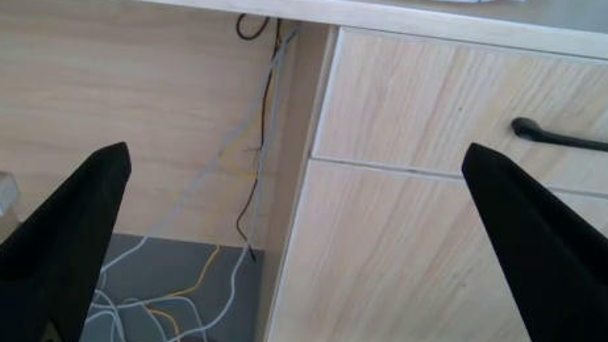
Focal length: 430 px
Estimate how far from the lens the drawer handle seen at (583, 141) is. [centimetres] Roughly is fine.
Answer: Depth: 38 centimetres.
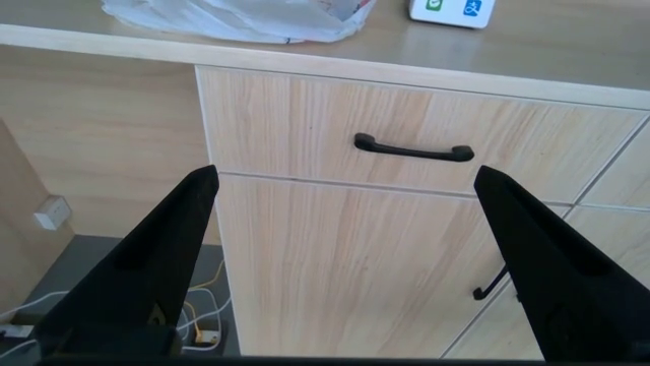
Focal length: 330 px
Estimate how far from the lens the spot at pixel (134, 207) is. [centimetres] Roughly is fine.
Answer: Depth: 116 centimetres.
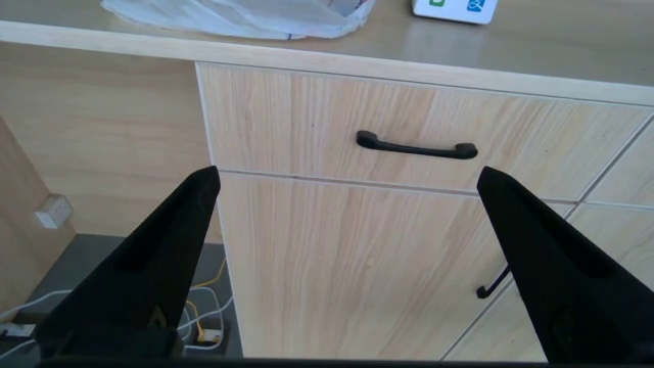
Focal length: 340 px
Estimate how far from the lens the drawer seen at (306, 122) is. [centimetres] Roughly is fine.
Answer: Depth: 35 centimetres.
